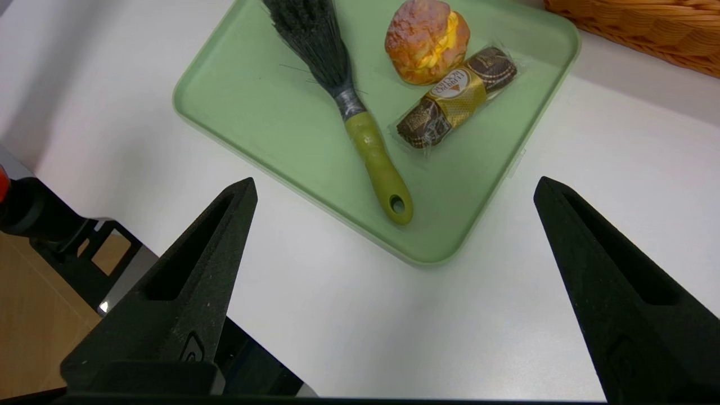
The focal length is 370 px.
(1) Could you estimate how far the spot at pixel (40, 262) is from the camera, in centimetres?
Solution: 142.0cm.
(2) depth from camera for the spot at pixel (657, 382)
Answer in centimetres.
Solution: 6.5cm.
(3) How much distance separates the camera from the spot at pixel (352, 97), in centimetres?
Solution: 35.0cm.
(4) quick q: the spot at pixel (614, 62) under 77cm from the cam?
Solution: Yep.
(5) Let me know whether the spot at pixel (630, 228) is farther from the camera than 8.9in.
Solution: Yep.
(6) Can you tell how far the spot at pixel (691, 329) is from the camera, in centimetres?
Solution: 6.6cm.
